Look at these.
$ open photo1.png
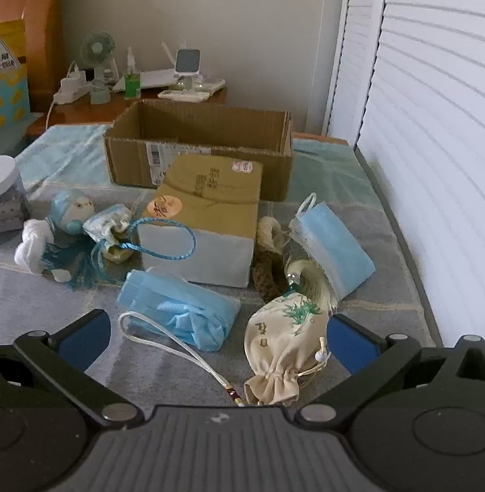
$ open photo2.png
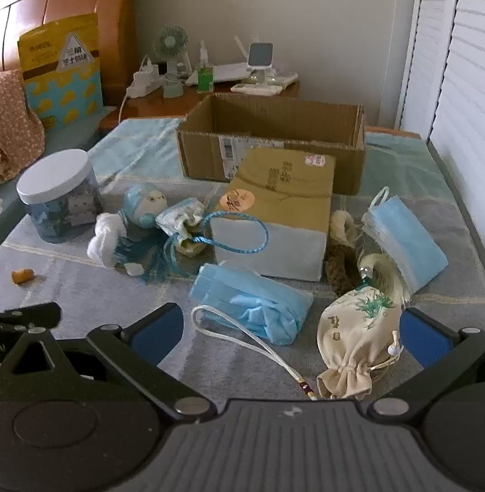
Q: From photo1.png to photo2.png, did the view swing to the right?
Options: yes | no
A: no
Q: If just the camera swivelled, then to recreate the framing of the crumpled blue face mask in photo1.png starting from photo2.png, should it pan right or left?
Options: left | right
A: right
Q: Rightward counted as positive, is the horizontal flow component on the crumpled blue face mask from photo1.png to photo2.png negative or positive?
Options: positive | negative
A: positive
